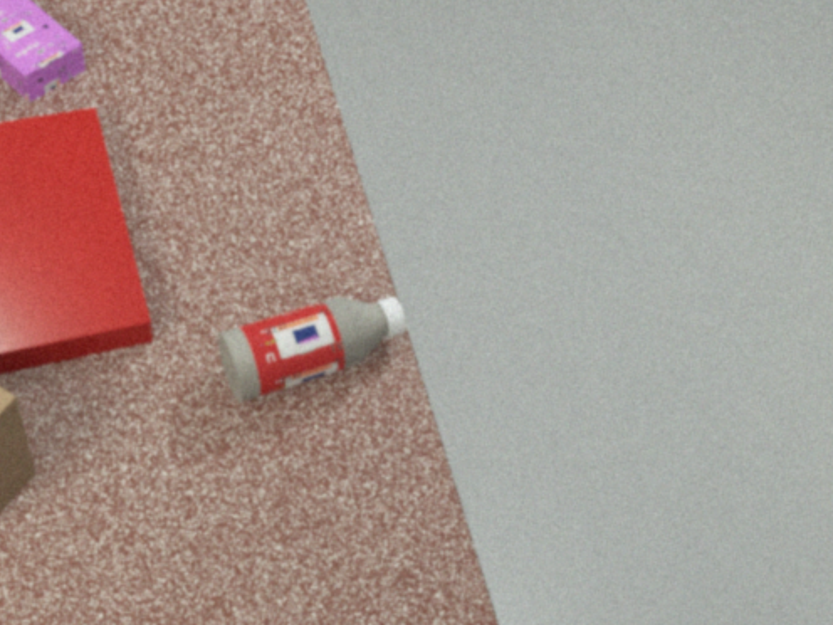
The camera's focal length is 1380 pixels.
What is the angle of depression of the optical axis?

55°

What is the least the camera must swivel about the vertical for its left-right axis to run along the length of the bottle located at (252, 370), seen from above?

24°

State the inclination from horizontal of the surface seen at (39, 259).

0°

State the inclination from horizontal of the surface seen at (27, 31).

0°

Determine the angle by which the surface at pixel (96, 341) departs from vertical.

1°

